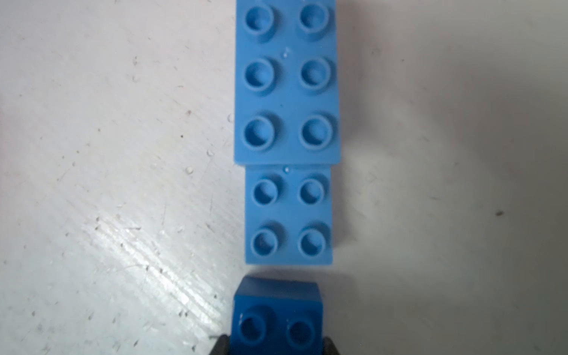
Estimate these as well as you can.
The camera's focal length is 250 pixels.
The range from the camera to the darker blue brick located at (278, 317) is 0.082 m.
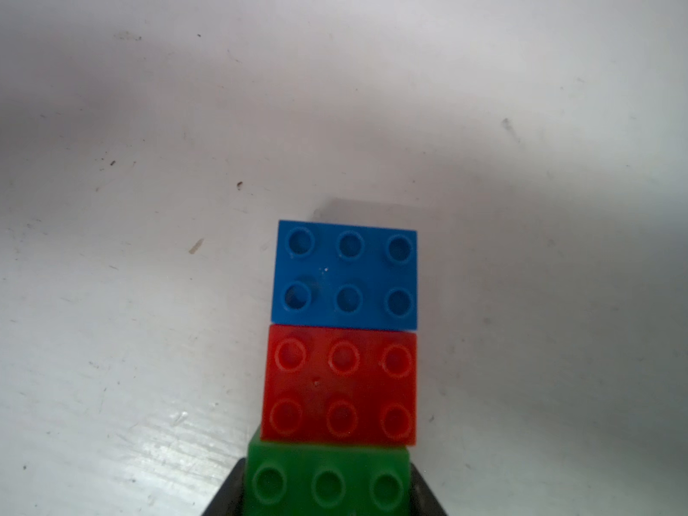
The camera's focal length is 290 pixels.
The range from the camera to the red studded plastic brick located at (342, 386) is 0.078 m.
